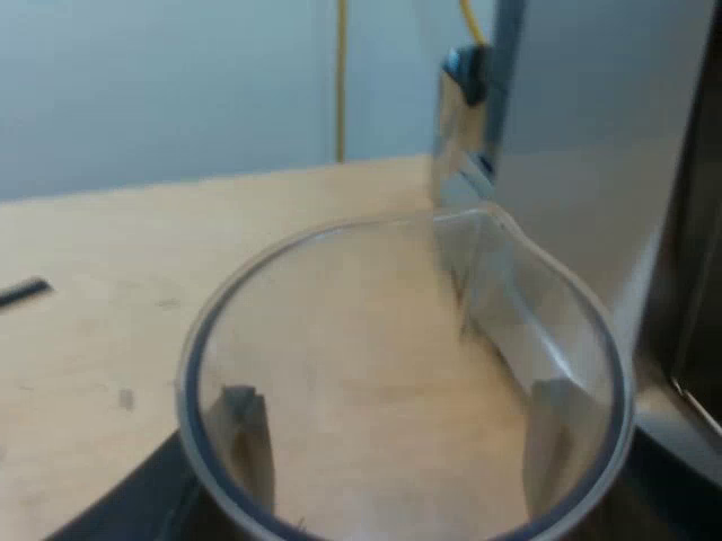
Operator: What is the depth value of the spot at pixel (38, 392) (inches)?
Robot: 12.2
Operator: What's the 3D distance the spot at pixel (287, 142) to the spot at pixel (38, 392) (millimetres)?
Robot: 669
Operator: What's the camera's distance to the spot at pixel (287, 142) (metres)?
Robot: 0.930
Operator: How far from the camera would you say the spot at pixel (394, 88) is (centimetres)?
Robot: 89.5
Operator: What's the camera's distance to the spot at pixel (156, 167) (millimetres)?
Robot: 909
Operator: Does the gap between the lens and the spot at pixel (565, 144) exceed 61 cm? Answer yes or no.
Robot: No.
